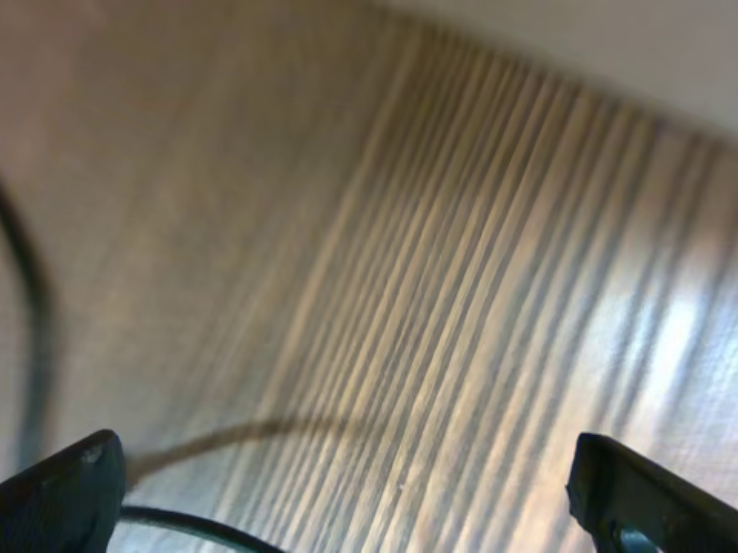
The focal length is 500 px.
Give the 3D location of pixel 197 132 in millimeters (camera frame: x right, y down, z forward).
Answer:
(-66, -55, 190)

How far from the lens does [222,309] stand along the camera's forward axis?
0.188 m

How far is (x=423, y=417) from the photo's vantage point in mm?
188

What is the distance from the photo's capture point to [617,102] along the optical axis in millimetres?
190

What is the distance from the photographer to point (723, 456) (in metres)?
0.187

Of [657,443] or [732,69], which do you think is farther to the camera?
[657,443]

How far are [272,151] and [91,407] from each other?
0.396 ft

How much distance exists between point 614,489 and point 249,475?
0.461 feet

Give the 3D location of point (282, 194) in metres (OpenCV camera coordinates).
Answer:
(-0.033, -0.031, 0.189)

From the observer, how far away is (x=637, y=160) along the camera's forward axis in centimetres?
18.9

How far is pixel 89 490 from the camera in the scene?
0.081 m

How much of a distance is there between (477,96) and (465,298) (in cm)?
7.7

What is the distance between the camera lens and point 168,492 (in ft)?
0.614

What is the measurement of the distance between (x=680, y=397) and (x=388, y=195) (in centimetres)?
13.2

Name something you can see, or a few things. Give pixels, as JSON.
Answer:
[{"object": "cable", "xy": [37, 318]}]

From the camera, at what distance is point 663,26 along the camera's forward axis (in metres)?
0.153

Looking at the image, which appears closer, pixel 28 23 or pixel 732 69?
pixel 732 69
